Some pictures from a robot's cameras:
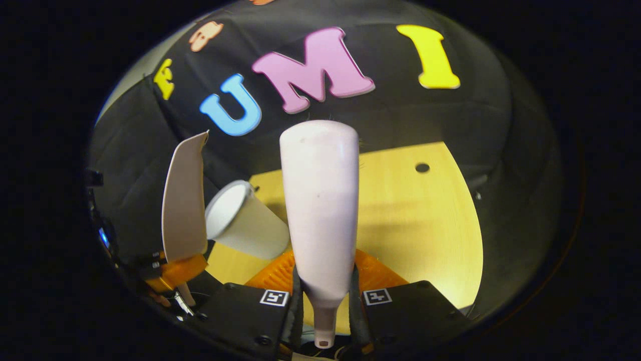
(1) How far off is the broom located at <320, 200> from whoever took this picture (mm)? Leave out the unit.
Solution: 75
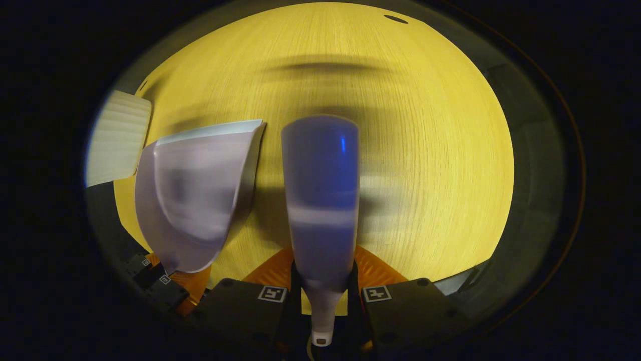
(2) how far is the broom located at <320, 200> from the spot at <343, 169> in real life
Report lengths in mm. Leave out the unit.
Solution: 19
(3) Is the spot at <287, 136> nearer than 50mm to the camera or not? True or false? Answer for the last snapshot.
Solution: false
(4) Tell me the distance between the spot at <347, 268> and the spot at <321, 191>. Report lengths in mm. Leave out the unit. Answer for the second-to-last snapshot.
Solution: 63
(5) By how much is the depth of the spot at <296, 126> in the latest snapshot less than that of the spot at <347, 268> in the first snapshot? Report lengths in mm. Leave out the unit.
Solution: 22
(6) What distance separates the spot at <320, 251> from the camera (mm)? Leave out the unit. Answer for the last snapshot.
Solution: 80
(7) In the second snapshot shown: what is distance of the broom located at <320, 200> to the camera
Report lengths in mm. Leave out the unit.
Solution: 72
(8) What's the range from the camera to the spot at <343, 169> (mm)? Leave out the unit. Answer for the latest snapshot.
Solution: 70
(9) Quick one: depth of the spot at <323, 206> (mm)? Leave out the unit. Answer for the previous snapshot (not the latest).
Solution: 76
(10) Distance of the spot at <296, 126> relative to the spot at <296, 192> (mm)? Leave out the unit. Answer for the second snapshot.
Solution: 35
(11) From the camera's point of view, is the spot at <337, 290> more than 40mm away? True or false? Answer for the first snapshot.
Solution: true
